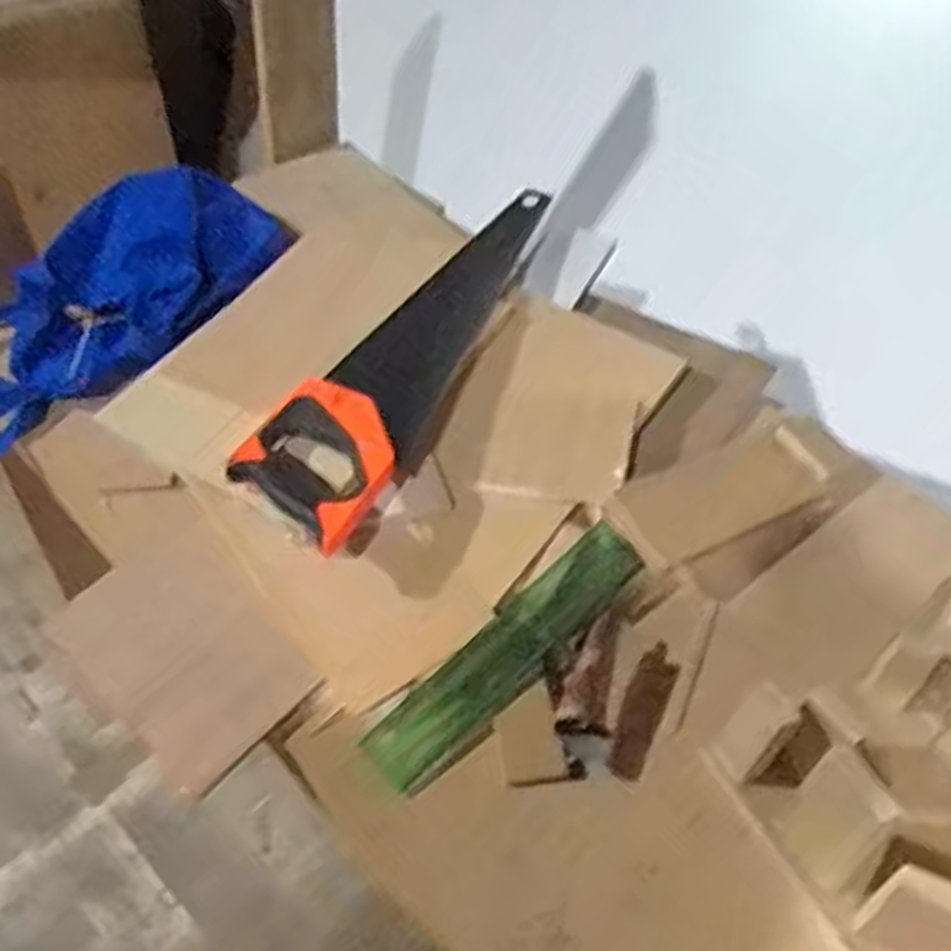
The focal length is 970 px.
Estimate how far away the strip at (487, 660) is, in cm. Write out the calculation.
Opposite edges: (380, 775), (631, 546)
Physical span ~ 24.4 cm
Span in pixels = sqrt((631 - 380)**2 + (775 - 546)**2) = 340 px
Depth = focal length * physical span / span in pixels = 970 * 24.4 / 340 = 69.6 cm
